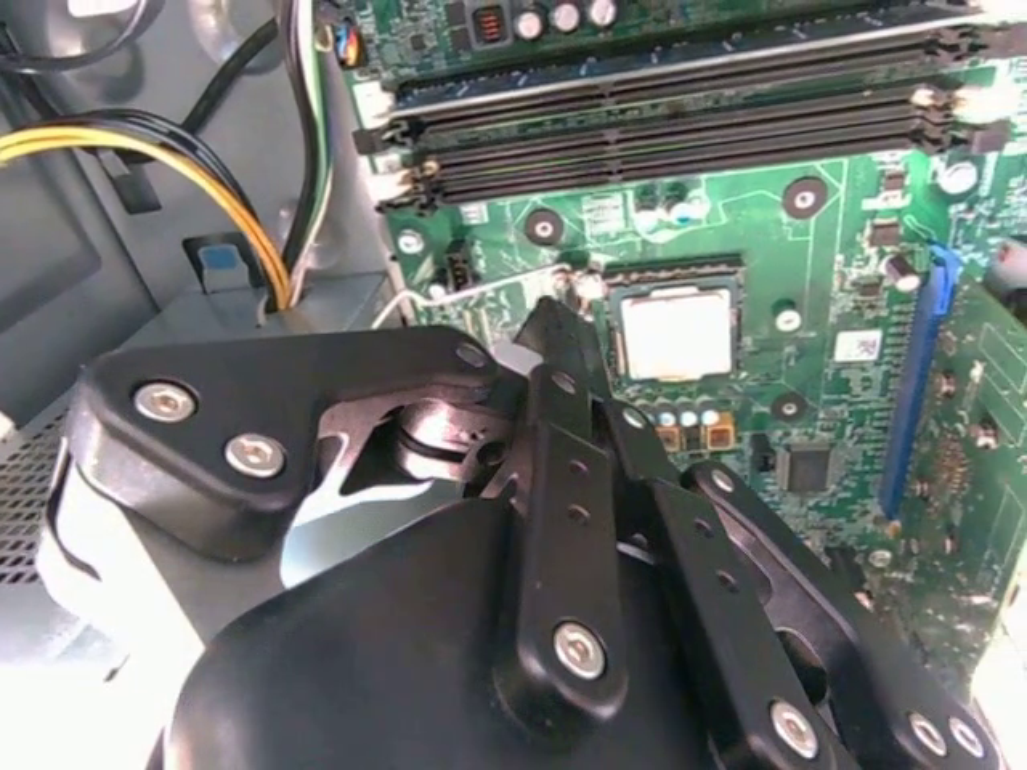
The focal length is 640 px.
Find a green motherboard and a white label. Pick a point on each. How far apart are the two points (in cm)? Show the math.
Green motherboard: at (755, 273), depth ≈ 19.5 cm
White label: at (854, 345), depth ≈ 20.4 cm
Gap in the image plane ≈ 4.2 cm
Depth gap = 20.4 - 19.5 = 0.9 cm
Straight-line distance = √(gap in the image plane² + depth gap²) = √(4.2² + 0.9²) = 4.3 cm
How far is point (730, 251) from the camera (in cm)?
19.2
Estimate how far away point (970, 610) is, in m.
0.18
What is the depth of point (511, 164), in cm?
18.2
